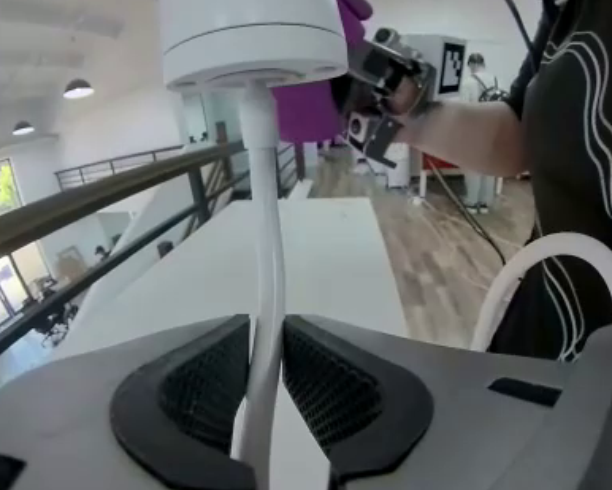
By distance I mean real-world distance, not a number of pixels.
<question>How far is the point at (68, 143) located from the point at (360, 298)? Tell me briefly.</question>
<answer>approx 856 centimetres</answer>
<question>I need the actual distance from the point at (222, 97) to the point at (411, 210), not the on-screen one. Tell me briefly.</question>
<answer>~528 centimetres</answer>
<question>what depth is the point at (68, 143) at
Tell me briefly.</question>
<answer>Around 450 centimetres.</answer>
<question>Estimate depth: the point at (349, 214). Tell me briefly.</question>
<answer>I'd say 90 centimetres.</answer>
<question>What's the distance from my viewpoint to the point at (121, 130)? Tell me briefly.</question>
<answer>About 422 centimetres from the camera.</answer>
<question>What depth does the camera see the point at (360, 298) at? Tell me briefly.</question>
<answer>It's roughly 51 centimetres from the lens.</answer>
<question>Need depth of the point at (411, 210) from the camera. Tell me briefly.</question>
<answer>About 294 centimetres from the camera.</answer>
